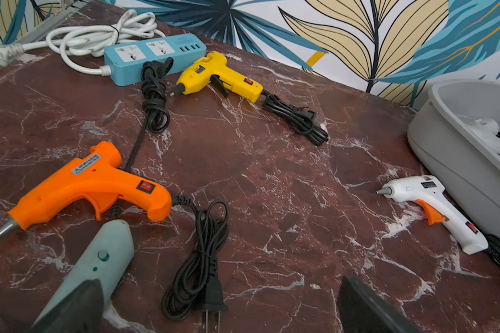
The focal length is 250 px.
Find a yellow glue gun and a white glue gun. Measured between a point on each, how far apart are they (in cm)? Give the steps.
Yellow glue gun: at (219, 77), depth ~ 40.1 cm
White glue gun: at (431, 204), depth ~ 35.2 cm
Gap across the image ~ 35.1 cm
Depth gap = 40.1 - 35.2 = 4.9 cm
Distance = sqrt(gap across the image**2 + depth gap**2) = sqrt(35.1**2 + 4.9**2) = 35.4 cm
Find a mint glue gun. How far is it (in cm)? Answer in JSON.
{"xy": [104, 258], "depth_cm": 19.8}
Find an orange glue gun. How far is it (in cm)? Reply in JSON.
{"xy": [96, 185], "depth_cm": 23.3}
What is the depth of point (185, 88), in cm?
36.6
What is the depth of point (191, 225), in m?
0.26
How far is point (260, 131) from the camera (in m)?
0.38
